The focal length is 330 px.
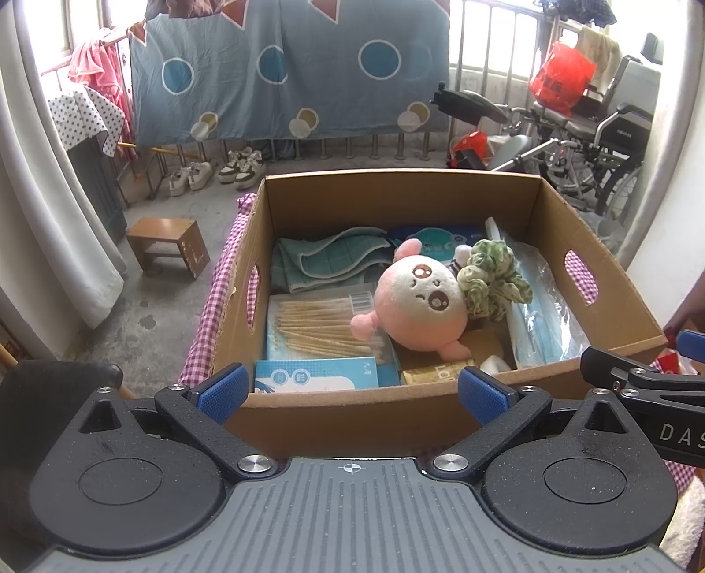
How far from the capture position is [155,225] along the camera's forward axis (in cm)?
99.8

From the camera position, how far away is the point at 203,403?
0.088m

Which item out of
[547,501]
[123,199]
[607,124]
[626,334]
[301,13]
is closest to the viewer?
[547,501]

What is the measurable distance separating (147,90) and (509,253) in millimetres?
1838

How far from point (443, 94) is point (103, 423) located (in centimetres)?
132.2

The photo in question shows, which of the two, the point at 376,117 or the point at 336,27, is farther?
the point at 376,117

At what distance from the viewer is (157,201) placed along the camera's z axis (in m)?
1.464

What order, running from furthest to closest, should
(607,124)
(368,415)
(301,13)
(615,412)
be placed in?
(301,13), (607,124), (368,415), (615,412)

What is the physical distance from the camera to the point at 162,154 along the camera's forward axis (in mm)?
1542

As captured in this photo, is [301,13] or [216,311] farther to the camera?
[301,13]

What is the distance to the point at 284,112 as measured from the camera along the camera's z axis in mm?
1450

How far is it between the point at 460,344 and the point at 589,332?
172 millimetres

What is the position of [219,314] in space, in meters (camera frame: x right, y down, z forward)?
(-0.111, 0.021, 0.257)

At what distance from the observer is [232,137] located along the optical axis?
151.1 cm

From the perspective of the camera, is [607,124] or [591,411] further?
[607,124]

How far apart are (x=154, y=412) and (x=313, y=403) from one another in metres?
0.112

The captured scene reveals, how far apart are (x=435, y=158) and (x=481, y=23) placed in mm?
809

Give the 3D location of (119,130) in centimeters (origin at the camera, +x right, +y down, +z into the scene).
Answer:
(-102.8, -69.8, 104.8)

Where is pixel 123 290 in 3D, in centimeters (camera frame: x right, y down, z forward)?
(-86.5, 0.1, 101.7)

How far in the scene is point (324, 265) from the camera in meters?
0.375

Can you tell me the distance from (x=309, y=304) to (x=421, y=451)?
0.641 feet

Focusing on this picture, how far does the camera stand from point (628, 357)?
0.628ft

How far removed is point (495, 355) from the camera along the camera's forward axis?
1.031ft
